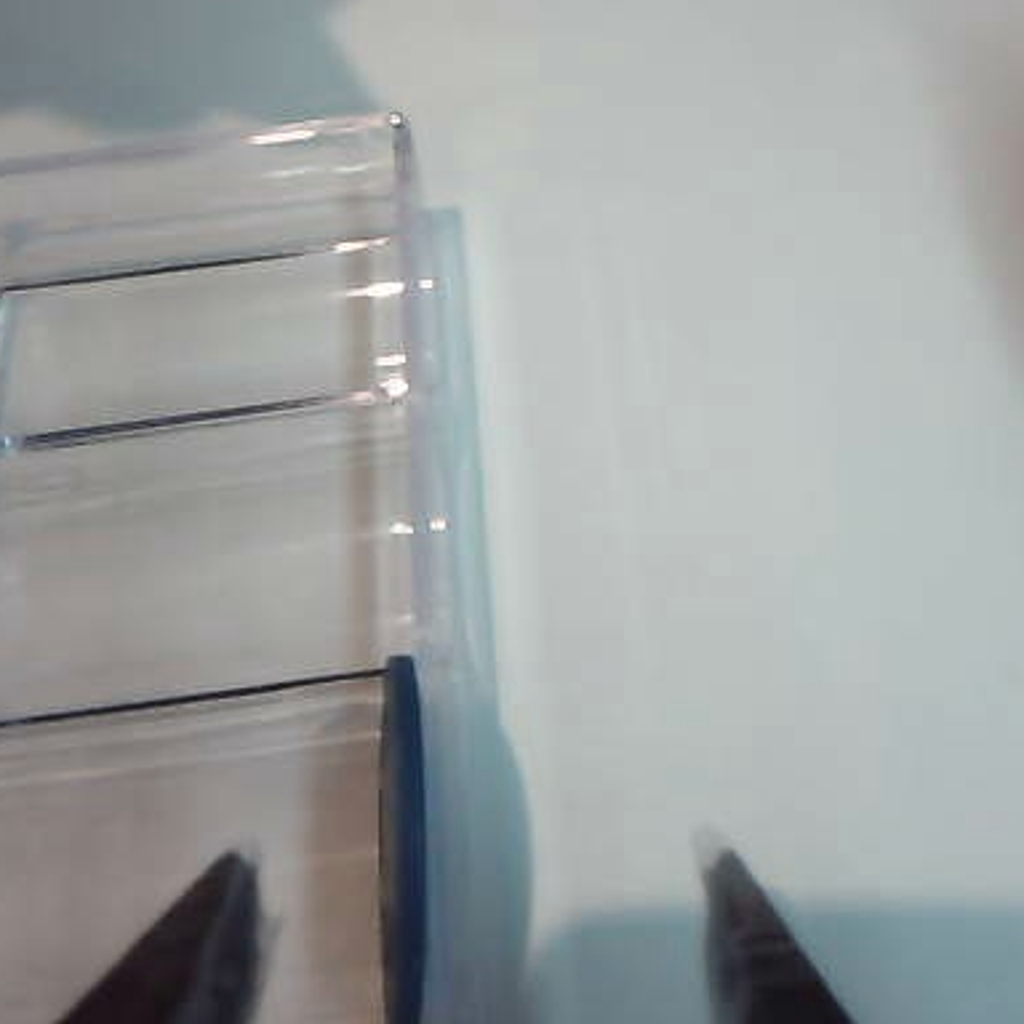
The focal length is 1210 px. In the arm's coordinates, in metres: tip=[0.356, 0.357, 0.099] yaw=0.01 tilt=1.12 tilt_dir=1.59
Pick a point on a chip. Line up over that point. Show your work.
Chip: at (409, 868)
Where the gripper would land: (528, 950)
Error right in the image ≈ -0.011 m
Error up in the image ≈ 0.006 m
Image right, in the arm's axes = (cos(yaw), sin(yaw)) = (cos(0.01), sin(0.01)) = (1.000, 0.010)
Image up, in the arm's axes = (-sin(yaw), cos(yaw)) = (-0.010, 1.000)
Move = error right × image right + error up × image up = -0.011 × (1.000, 0.010) + 0.006 × (-0.010, 1.000) = (-0.011, 0.006) m
New position = tip + move = (0.356, 0.357) + (-0.011, 0.006) = (0.345, 0.363) m
Length of the move = √((-0.011)² + 0.006²) = 0.013 m
Lined up before moving (within 0.02 m)? 0.013 < 0.02, so yes
